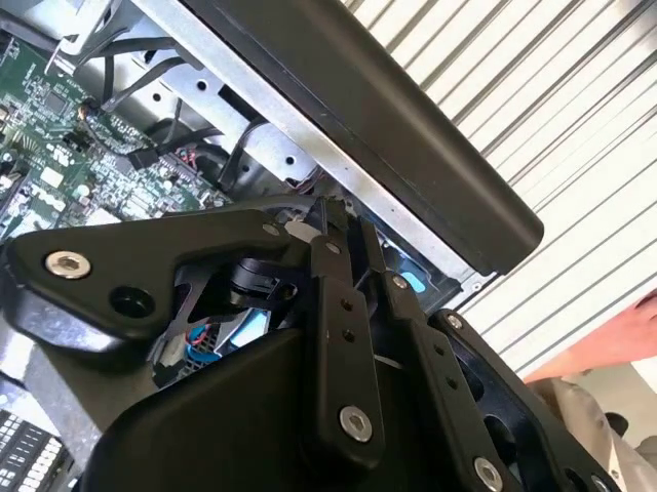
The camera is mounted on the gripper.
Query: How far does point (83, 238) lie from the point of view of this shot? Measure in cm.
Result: 7.3 cm
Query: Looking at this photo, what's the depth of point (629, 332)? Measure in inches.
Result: 21.2 in
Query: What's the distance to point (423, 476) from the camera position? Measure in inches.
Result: 2.7 in
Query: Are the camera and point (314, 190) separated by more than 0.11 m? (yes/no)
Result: Yes
